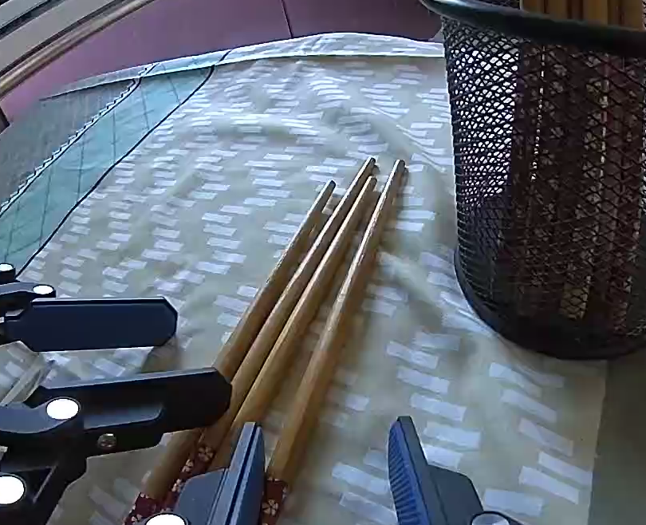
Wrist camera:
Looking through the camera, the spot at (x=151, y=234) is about 21.3 centimetres away.
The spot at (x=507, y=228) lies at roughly 11.5 centimetres from the camera.
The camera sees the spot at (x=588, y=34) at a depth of 6.6 centimetres.
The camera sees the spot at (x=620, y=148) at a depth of 8.1 centimetres.
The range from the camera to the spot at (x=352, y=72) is 28.3 centimetres.
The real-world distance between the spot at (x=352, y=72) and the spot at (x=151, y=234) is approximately 15.7 centimetres.
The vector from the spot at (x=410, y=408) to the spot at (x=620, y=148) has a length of 8.5 centimetres.
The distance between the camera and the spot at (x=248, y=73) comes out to 31.6 centimetres.
